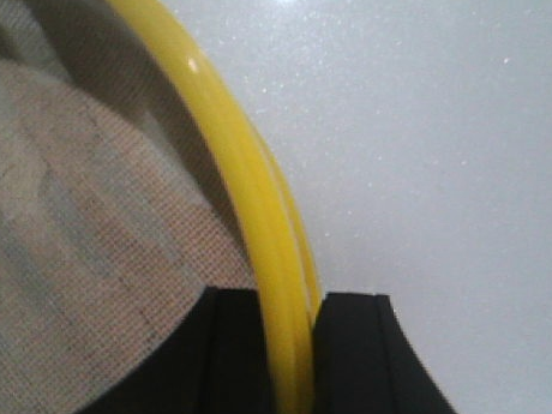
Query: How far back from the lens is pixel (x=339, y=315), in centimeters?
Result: Estimated at 10.7 centimeters.
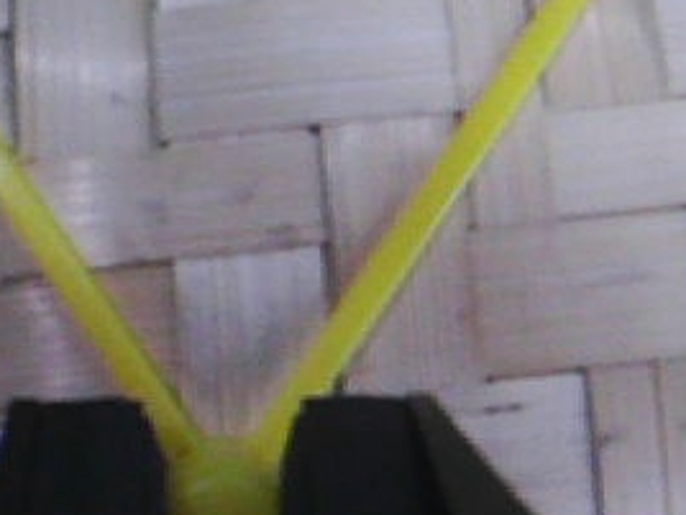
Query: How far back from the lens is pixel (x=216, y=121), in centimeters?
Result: Estimated at 13.9 centimeters.
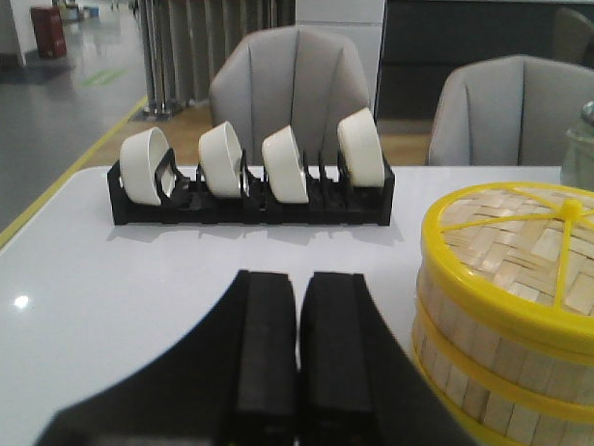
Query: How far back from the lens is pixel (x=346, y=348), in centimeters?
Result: Estimated at 8.8 centimeters.
